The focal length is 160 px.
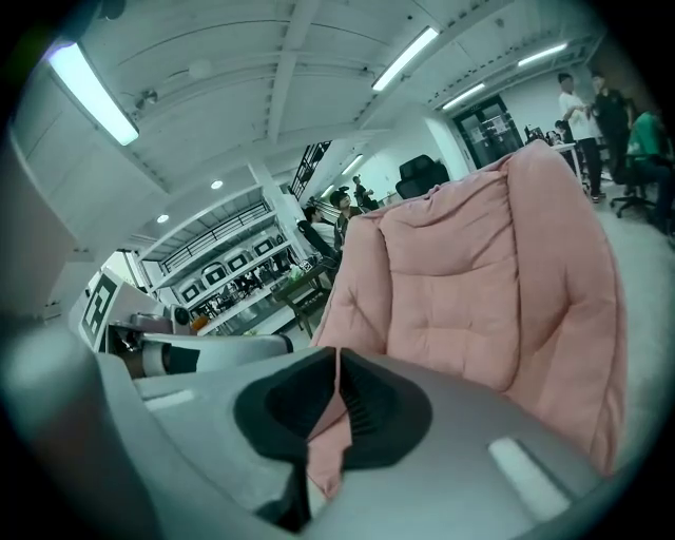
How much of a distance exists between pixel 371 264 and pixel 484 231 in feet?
1.049

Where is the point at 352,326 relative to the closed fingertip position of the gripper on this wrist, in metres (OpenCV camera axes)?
(0.051, 0.107, 0.341)

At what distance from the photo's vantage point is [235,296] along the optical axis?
229.3cm

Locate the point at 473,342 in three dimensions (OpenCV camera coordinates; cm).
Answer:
(31.9, 16.7, 29.1)

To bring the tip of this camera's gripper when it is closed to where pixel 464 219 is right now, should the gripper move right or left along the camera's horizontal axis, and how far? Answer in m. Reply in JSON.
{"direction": "right", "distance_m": 0.302}

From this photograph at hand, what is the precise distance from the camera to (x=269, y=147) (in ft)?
7.544

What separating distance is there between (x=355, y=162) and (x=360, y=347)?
5625 mm

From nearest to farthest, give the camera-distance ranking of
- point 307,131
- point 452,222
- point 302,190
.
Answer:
point 452,222 → point 307,131 → point 302,190

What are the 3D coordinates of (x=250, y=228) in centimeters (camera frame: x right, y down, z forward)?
(-116.7, -57.8, 195.2)

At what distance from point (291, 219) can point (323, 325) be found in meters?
2.185

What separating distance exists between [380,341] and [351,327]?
0.105 m

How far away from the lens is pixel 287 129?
7.482 feet

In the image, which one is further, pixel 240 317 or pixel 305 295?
pixel 240 317

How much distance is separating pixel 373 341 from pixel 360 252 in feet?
0.922

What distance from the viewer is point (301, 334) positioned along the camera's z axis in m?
2.097

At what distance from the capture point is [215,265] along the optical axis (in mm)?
1787

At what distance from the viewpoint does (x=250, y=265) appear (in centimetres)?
187.1

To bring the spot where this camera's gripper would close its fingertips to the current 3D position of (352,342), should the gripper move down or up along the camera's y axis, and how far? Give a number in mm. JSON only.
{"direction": "down", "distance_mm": 144}

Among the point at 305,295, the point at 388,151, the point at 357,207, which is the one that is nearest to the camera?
the point at 357,207

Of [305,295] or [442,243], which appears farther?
[305,295]

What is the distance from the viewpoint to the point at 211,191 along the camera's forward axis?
2.438m

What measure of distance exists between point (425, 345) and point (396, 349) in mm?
89

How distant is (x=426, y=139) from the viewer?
2.860 meters

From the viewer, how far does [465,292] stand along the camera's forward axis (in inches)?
12.96

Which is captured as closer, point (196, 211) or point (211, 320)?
point (211, 320)

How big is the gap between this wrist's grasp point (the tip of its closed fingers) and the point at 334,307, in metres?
0.390

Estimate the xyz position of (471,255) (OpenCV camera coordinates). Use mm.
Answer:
(315, -37, 310)
